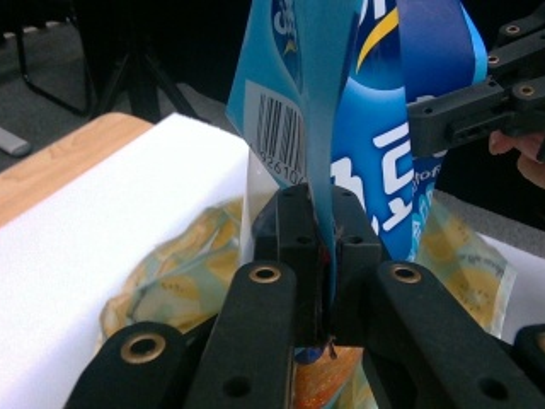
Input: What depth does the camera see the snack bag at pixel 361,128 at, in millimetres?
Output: 123
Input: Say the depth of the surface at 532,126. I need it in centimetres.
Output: 14.5
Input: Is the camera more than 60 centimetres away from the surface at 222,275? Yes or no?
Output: No.
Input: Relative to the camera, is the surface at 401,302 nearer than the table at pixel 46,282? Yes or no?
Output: Yes.
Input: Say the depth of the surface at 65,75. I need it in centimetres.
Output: 172.1
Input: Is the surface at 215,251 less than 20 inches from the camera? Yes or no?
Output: Yes.
